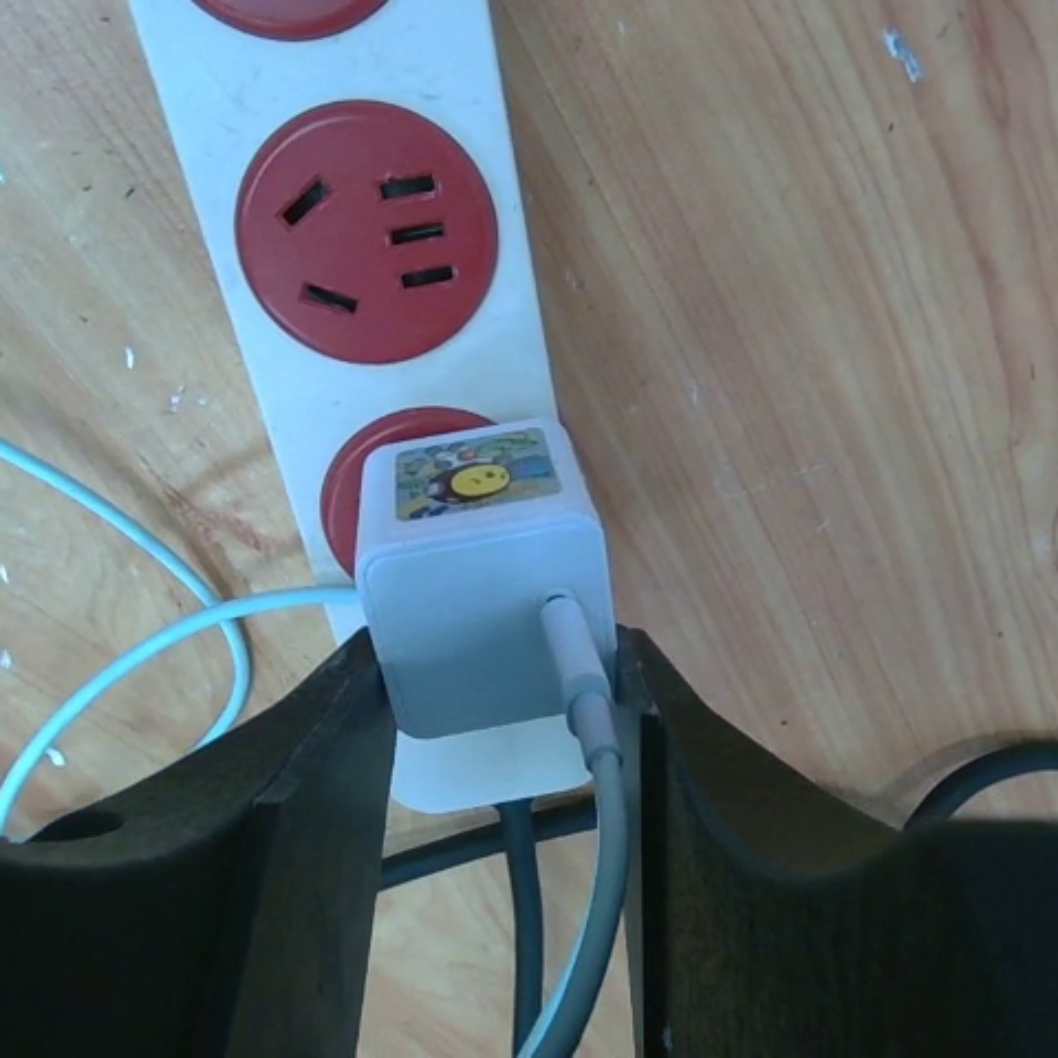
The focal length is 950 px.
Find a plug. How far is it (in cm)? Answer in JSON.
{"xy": [483, 549], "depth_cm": 12.0}
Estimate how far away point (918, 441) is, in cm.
19.1
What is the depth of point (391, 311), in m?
0.139
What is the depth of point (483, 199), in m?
0.133
